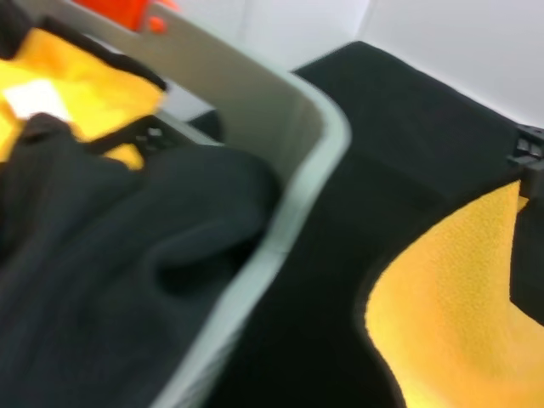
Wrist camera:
Relative to the camera, the surface at column 94, row 44 sits at a depth of 29.6cm.
The depth offset of the surface at column 425, row 177 relative to the surface at column 181, row 318 is 43.9cm.
From where the picture was taken, the surface at column 505, row 29 is about 78.1cm away.
Seen from the camera, the surface at column 33, row 280 lies at a depth of 14.0cm.
The estimated depth of the surface at column 19, row 370 from the camera is 13.1cm.
The distance from the camera to the surface at column 39, row 321 is 13.9cm.
